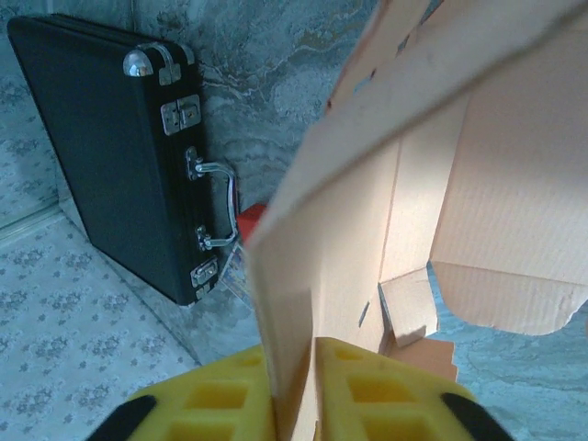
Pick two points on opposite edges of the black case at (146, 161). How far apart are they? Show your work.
Physical size ≈ 31.3 cm
Opposite edges: (91, 22), (201, 297)
Apparent size = √((201 − 91)² + (297 − 22)²) = 296 px
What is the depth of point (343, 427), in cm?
5.5
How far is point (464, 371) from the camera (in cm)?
31.4
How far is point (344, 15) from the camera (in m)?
0.223
